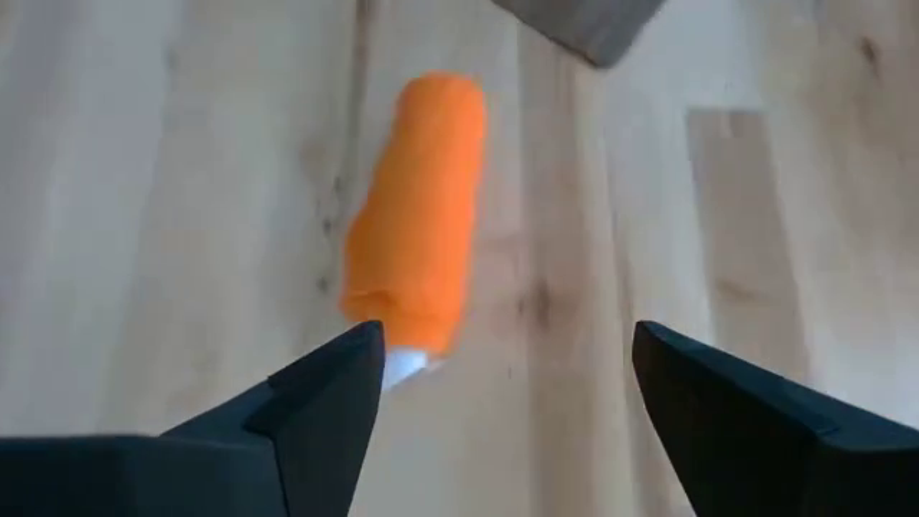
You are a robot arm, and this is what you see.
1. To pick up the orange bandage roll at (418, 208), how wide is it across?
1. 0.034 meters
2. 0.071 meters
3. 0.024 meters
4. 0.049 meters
4
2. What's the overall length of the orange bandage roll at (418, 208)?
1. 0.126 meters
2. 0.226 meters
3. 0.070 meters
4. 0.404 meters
1
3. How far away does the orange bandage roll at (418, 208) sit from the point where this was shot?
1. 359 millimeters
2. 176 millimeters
2
